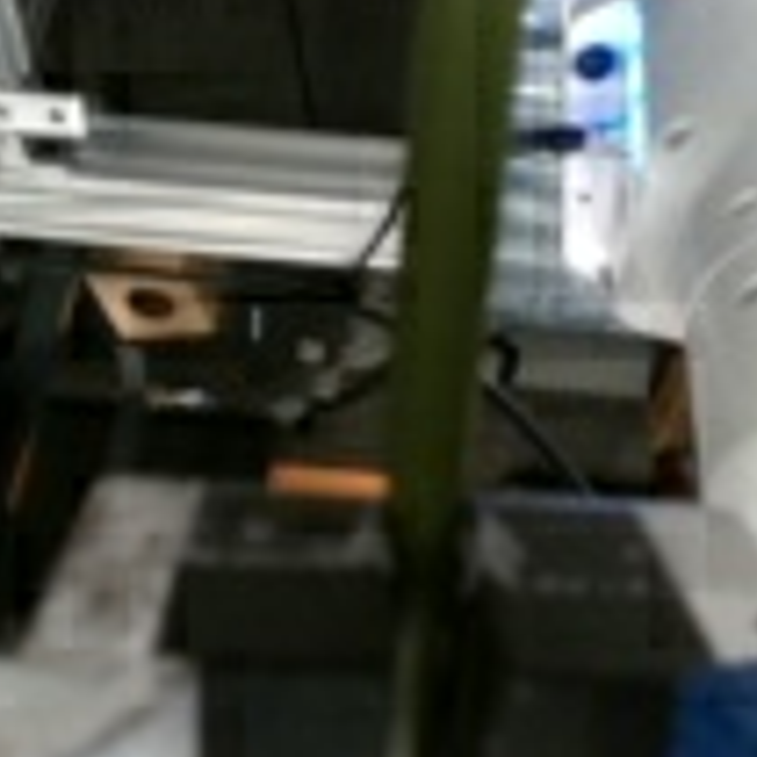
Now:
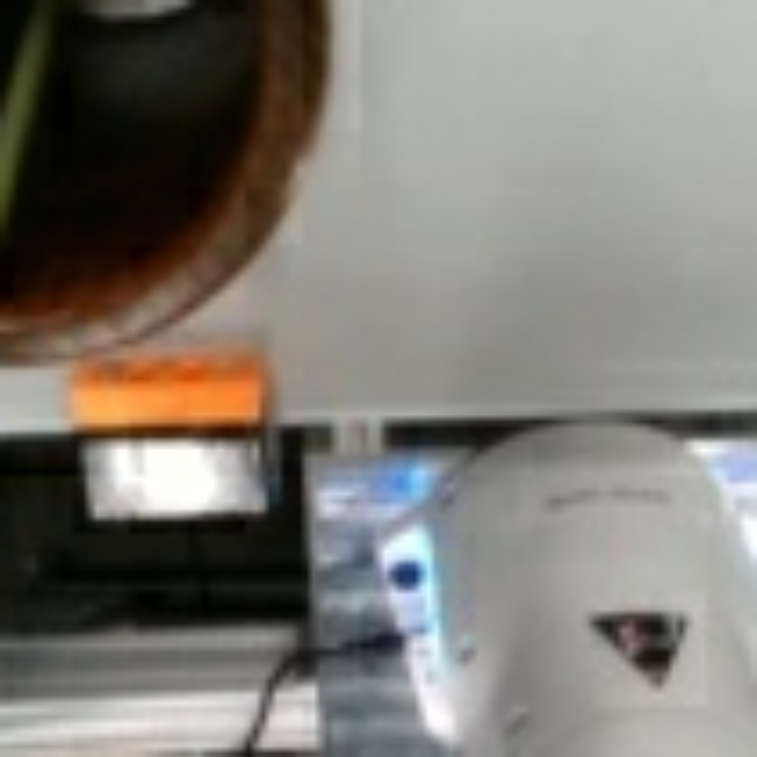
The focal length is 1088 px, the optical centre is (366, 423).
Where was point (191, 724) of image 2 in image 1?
[303, 231]
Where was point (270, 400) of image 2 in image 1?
out of view
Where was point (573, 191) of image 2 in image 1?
out of view
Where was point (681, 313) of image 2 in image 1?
out of view
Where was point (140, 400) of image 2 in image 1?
out of view
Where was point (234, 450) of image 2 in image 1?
out of view
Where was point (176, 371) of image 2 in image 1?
out of view
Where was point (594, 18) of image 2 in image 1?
out of view
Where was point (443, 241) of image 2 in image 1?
out of view
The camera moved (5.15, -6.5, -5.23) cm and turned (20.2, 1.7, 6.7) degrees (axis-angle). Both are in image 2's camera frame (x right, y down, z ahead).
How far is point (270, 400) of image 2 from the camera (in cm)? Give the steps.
Match in image 1: out of view, so can't triangulate
Estimated depth ≈ 34.5 cm
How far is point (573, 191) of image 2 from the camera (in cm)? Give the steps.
Match in image 1: out of view, so can't triangulate
Estimated depth ≈ 30.5 cm
